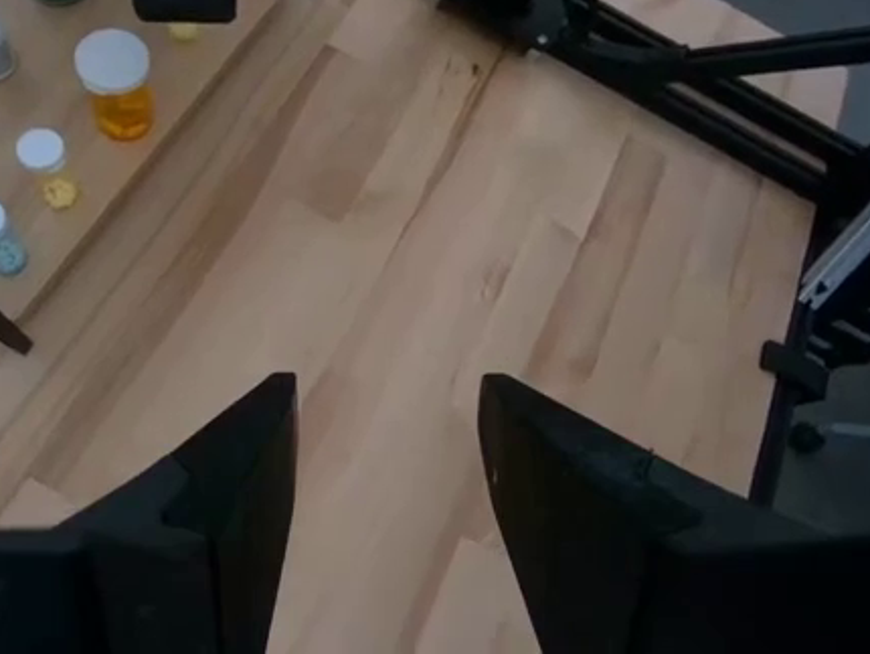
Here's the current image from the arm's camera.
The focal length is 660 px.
Operator: For my lab report, what is the width of the white cap at [112, 55]?
Robot: 4.4 centimetres
Operator: Depth to the white cap at [112, 55], please.
Robot: 40.9 centimetres
